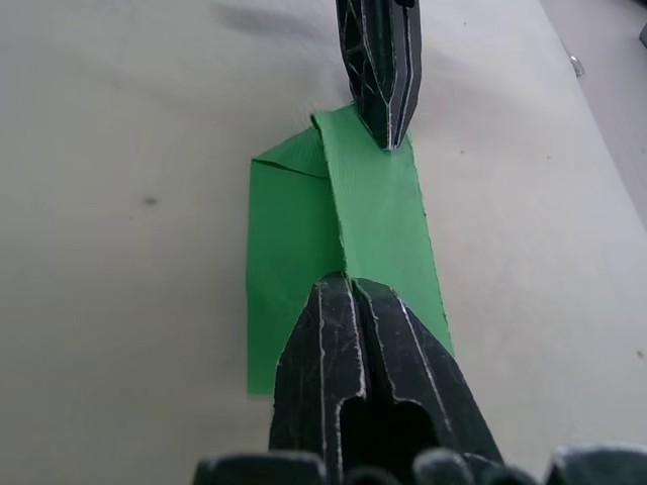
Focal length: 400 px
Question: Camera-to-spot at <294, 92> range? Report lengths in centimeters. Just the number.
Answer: 14.7

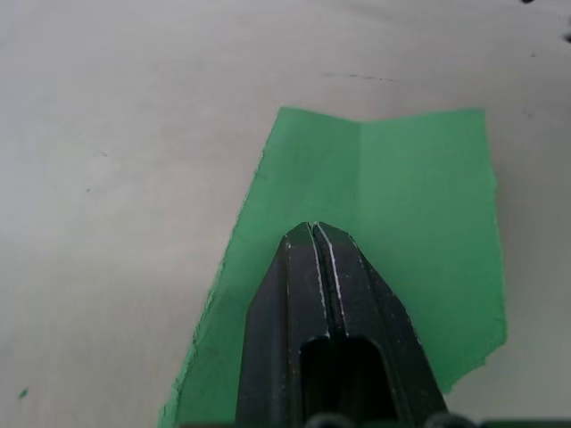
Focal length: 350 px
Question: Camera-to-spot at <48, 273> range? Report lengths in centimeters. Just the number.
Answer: 9.2

